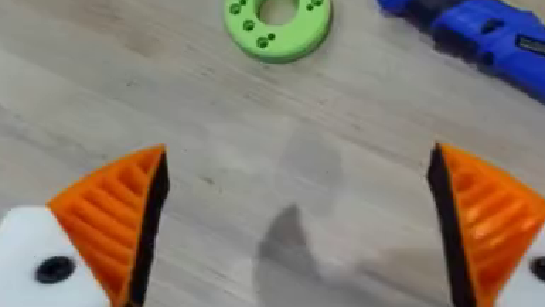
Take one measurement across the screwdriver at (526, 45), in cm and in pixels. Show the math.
Actual size ≈ 4.9 cm
Endpoints: (508, 81), (540, 20)
Apparent size = √((540 - 508)² + (81 - 20)²) = 69 px
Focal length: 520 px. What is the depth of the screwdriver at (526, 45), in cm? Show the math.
Depth = focal length · actual size / apparent size = 520 · 4.9 / 69 = 36.9 cm
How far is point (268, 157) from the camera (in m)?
0.425
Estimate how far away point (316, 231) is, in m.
0.409
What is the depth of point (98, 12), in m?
0.468
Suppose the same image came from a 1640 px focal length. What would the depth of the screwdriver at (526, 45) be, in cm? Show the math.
Depth = focal length · actual size / apparent size = 1640 · 4.9 / 69 = 116.5 cm
